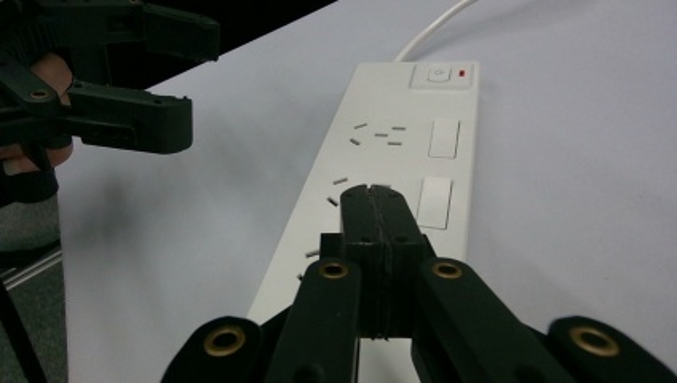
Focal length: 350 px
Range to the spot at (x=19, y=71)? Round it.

That's 13 cm.

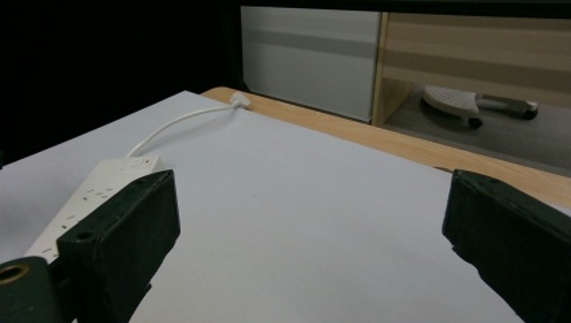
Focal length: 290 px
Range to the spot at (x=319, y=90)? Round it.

That's 158 cm.

